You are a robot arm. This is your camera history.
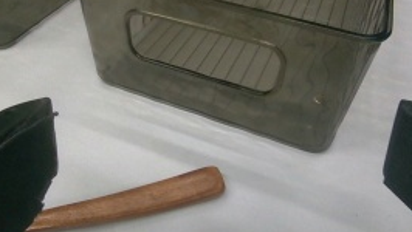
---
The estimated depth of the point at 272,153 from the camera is 0.186 meters.
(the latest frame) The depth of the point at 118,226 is 0.156 meters.
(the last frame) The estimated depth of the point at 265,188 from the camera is 0.172 meters.
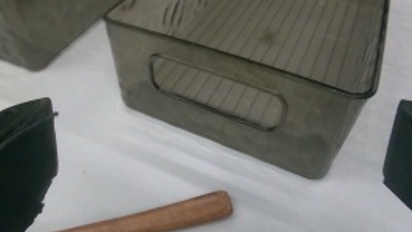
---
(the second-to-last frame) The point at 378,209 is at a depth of 0.167 meters.
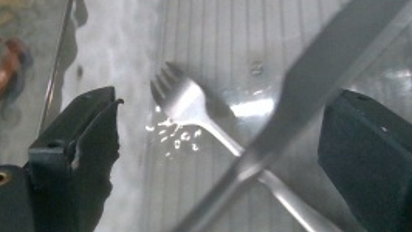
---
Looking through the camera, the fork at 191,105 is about 0.173 meters away.
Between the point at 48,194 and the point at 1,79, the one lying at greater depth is the point at 1,79.
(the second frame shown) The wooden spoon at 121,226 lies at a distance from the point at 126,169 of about 0.041 meters.
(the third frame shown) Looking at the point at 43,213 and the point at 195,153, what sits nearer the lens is the point at 43,213.
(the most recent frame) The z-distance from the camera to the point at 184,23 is 0.223 meters.
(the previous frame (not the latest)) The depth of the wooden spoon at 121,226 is 0.185 meters.
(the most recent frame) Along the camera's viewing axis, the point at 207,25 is 0.214 meters out.
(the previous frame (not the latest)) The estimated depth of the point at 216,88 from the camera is 0.261 meters.
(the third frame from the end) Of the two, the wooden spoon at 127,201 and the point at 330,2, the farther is the point at 330,2.
